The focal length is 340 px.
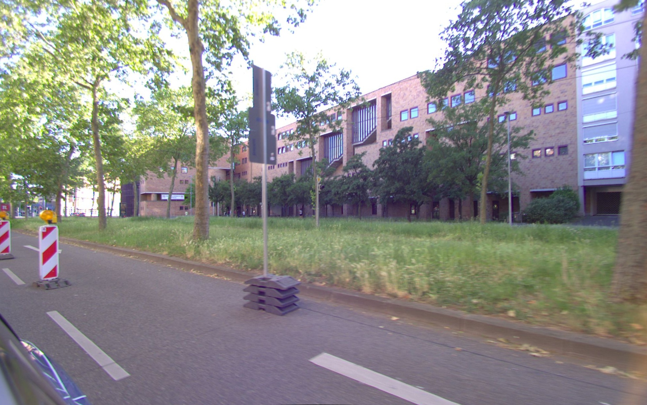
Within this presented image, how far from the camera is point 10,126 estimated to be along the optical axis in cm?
2138

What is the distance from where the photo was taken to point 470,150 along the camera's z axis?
28.8 meters

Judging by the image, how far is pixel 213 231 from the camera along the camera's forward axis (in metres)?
13.3

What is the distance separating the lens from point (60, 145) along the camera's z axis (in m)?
25.9

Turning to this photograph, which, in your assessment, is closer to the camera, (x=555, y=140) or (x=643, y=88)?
(x=643, y=88)

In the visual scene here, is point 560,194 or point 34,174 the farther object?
point 560,194

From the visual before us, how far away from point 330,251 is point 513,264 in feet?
11.9

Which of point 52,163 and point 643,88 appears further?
point 52,163

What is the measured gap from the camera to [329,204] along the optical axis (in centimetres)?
4727

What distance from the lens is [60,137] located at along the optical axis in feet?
77.9

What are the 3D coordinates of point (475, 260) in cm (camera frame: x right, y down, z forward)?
(309, 113, 660)

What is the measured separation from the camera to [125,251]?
37.1 ft

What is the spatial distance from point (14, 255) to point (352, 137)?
176 feet

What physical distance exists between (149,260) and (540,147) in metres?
39.1

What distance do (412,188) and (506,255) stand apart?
81.3 ft

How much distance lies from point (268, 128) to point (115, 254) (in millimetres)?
9252

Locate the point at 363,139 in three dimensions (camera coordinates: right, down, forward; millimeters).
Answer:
(7841, -10530, 59068)

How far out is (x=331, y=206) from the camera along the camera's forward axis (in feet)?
183

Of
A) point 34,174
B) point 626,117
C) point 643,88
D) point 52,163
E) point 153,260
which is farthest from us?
point 626,117

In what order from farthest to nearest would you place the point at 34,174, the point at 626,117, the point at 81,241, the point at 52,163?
the point at 626,117, the point at 34,174, the point at 52,163, the point at 81,241

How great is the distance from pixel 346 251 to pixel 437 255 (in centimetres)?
191

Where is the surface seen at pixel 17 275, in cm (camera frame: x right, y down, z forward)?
(-718, 172, 801)

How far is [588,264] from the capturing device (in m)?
5.95
